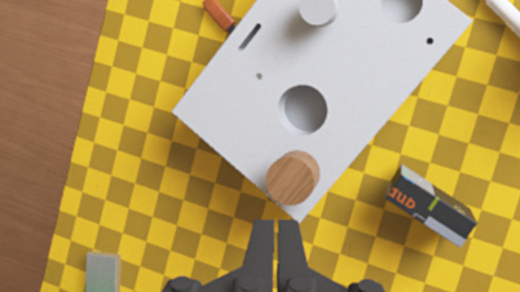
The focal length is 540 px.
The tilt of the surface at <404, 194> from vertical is 90°.
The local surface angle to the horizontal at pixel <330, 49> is 0°.
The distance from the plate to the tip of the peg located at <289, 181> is 3.2 centimetres.
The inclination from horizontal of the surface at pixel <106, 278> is 0°.
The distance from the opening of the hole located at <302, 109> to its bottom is 2.6 centimetres.
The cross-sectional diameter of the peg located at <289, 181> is 3.6 centimetres.
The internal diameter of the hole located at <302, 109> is 4.0 centimetres.
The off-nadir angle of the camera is 17°.
